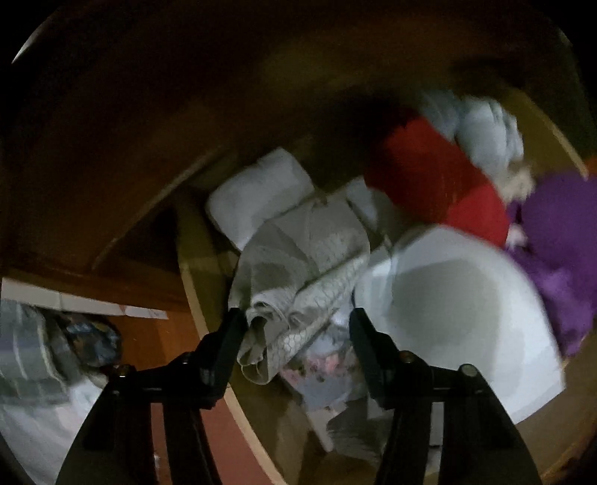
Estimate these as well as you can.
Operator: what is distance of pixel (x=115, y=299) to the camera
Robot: Roughly 12.3 cm from the viewpoint.
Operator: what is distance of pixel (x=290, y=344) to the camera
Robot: Roughly 12.3 cm from the viewpoint.
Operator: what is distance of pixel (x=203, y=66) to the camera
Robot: Roughly 4.4 cm from the viewpoint.
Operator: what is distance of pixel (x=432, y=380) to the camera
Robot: Roughly 6.3 cm from the viewpoint.
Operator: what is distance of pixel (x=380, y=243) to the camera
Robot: Roughly 17.1 cm from the viewpoint.
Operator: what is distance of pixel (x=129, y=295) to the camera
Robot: Roughly 13.0 cm from the viewpoint.
